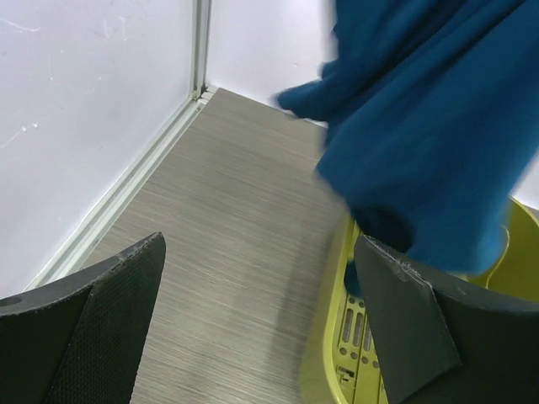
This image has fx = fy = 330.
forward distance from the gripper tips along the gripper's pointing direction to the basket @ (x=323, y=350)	5 mm
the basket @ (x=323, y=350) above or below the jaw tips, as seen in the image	Below
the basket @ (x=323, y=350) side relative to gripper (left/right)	Right
